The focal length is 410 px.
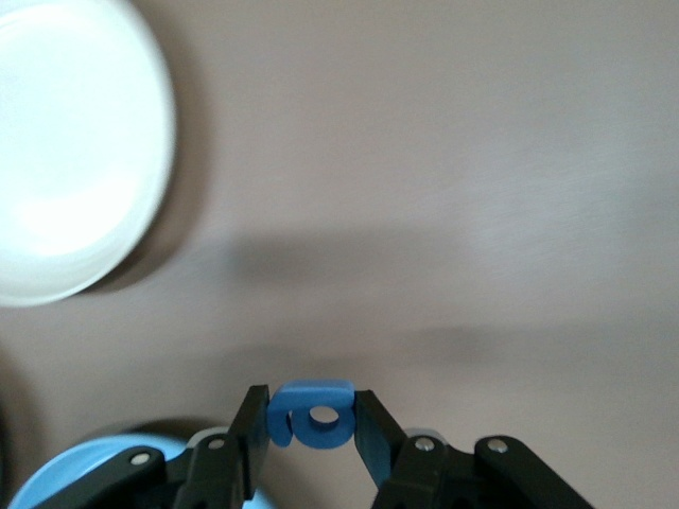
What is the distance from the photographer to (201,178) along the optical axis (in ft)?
0.814

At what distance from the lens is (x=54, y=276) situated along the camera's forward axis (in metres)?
0.252

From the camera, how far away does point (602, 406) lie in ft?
0.730

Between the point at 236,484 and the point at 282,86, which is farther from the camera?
the point at 282,86

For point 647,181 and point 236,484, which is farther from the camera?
point 647,181

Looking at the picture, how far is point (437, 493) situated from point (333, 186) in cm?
17.4

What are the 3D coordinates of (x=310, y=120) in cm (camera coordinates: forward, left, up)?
(23.7, 1.8, 7.9)

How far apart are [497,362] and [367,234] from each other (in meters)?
0.102

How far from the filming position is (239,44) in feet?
0.791

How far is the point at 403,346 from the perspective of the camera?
0.773 feet

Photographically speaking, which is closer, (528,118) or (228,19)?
(528,118)

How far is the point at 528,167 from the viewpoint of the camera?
22.2cm

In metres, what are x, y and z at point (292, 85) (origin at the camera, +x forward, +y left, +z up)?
(0.238, 0.029, 0.099)

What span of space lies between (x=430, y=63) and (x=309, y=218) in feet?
0.362

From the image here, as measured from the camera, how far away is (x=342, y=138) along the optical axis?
23.5cm

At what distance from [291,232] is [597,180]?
0.171m

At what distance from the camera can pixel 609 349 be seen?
221 millimetres

